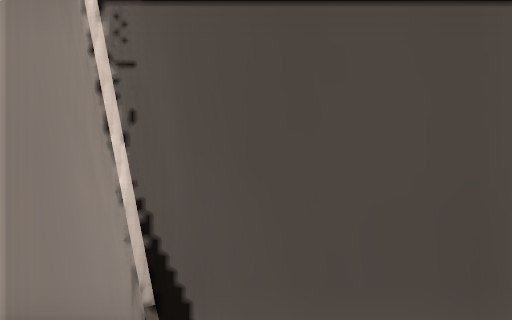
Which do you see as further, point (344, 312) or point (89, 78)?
point (89, 78)

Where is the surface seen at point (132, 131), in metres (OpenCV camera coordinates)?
(-0.294, -0.068, 1.000)

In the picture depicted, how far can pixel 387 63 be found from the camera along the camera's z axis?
67 millimetres

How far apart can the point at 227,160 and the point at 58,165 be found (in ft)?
0.226

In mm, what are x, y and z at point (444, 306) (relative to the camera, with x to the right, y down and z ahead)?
(29, 22, 64)

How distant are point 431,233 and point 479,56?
27 mm

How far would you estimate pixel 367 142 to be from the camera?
76 millimetres

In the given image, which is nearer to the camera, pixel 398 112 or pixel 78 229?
pixel 398 112

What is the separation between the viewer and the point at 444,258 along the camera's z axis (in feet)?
0.205

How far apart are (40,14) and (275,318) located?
141 mm

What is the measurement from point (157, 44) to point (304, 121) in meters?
0.244

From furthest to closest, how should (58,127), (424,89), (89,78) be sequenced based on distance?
(89,78)
(58,127)
(424,89)

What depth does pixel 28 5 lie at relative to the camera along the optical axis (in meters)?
0.129

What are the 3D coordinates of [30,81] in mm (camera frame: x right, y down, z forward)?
(-57, -20, 106)

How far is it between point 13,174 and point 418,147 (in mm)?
67

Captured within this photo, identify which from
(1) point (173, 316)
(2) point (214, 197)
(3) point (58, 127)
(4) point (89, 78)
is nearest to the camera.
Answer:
(3) point (58, 127)

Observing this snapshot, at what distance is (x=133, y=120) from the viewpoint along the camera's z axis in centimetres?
86.0

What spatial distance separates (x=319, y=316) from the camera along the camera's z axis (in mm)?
112

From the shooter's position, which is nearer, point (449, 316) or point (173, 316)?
point (449, 316)

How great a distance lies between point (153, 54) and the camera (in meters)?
0.348

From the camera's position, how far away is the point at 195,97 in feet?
0.708

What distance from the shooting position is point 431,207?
0.207ft
